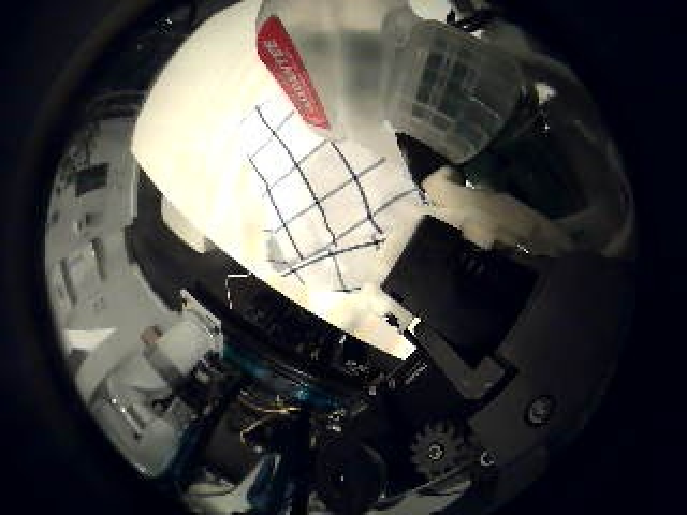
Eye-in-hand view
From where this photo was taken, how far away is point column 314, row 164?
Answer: Approximately 18.6cm.
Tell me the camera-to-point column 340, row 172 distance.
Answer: 18.1cm, roughly.
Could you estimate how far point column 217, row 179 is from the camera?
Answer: 24.9cm from the camera.
